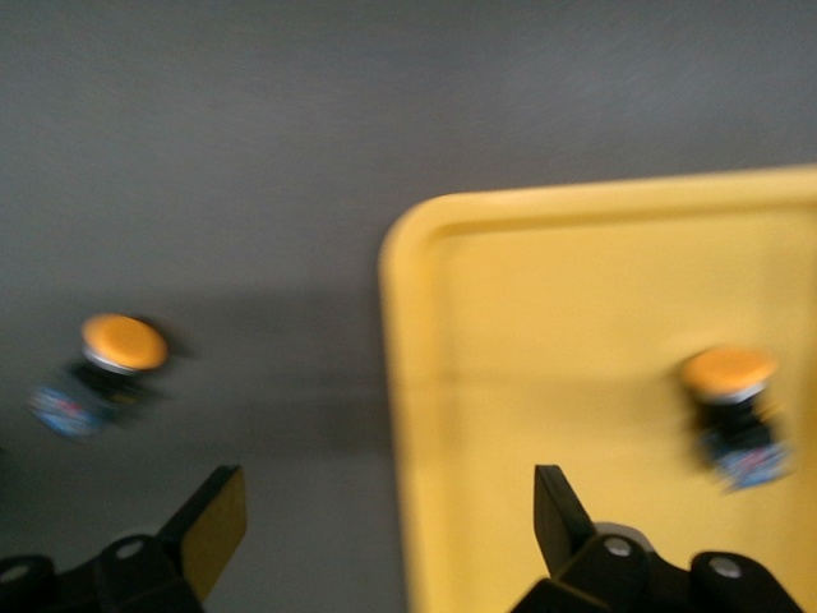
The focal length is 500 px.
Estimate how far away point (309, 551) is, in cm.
34.7
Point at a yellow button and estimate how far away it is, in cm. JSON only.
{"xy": [123, 341], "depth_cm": 29.2}
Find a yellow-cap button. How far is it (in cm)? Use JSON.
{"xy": [724, 370], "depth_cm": 27.1}
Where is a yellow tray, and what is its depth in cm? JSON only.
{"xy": [545, 312], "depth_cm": 29.1}
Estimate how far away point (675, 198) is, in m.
0.249
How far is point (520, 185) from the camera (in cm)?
27.6
